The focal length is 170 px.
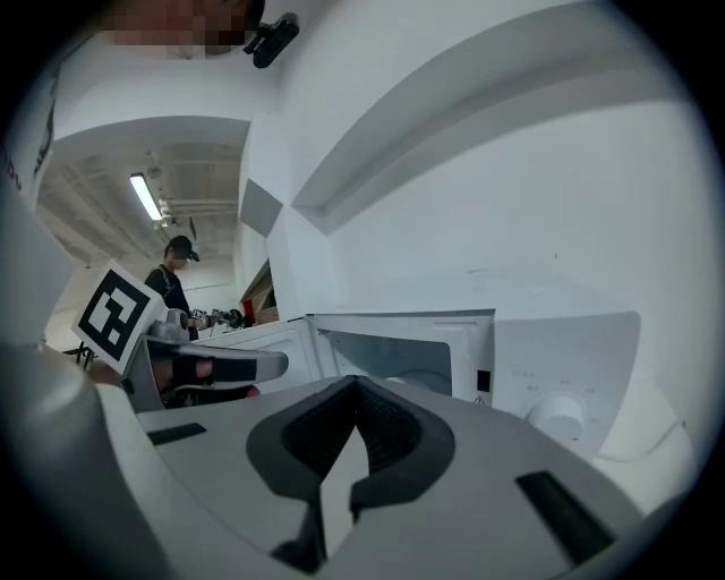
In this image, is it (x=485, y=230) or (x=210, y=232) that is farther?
(x=210, y=232)

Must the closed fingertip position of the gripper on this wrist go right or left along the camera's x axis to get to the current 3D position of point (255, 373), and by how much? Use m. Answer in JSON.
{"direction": "left", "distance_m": 0.081}

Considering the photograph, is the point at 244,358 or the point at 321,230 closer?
the point at 244,358

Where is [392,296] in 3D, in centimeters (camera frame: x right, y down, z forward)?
(10.0, 1.5, 54.1)

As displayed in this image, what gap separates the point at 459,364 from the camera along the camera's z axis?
0.136 metres

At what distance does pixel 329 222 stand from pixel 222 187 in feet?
9.470

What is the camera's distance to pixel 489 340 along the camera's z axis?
0.115 metres

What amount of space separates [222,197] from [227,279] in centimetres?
292.1

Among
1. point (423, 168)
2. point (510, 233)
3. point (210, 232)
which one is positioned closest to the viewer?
point (510, 233)

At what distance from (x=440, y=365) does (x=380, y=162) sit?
0.639 metres

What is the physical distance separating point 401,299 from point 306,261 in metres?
0.443

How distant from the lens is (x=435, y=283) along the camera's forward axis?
0.429 metres

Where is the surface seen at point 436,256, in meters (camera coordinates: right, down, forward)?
(0.195, -0.090, 0.415)

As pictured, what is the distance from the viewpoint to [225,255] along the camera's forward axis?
4.252 m

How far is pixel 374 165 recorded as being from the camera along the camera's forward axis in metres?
0.510

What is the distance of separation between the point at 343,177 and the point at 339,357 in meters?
0.622

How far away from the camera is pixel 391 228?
0.506 m

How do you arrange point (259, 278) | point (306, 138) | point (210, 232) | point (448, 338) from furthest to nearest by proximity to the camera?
point (210, 232) → point (259, 278) → point (306, 138) → point (448, 338)

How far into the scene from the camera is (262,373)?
0.126 m

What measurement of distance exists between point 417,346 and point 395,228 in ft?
1.153

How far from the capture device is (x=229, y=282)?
4.434 meters

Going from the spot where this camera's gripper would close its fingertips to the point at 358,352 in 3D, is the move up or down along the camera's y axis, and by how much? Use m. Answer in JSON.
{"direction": "down", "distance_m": 0.109}

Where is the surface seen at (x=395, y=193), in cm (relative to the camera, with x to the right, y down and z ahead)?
(10.5, -29.9, 47.2)

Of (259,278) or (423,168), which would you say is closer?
(423,168)

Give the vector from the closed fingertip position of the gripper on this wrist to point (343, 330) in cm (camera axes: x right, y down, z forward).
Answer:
(-2.1, 0.9, 16.0)

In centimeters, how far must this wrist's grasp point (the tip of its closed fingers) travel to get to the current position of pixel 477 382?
11.4

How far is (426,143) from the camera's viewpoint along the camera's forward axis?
1.203 ft
